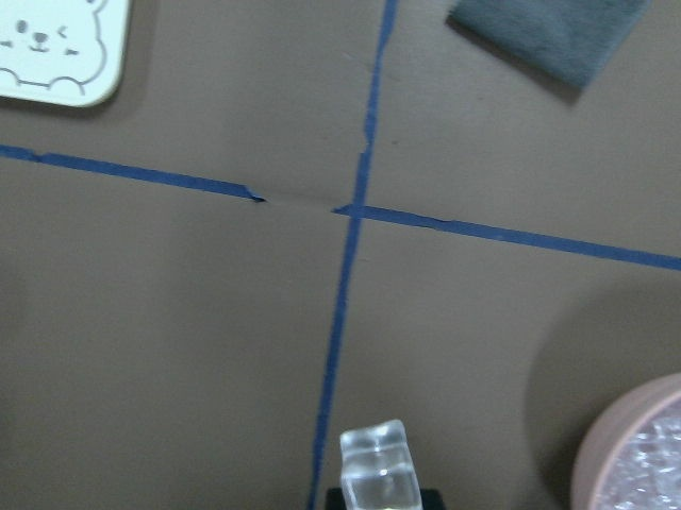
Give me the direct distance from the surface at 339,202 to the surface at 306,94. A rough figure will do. 9 centimeters
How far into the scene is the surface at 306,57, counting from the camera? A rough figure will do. 39 centimeters
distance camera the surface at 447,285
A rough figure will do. 38 centimeters
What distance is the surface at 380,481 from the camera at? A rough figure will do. 16 centimeters
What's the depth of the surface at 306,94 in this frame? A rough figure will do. 39 centimeters
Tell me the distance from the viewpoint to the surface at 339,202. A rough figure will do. 39 centimeters
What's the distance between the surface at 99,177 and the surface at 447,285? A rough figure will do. 29 centimeters
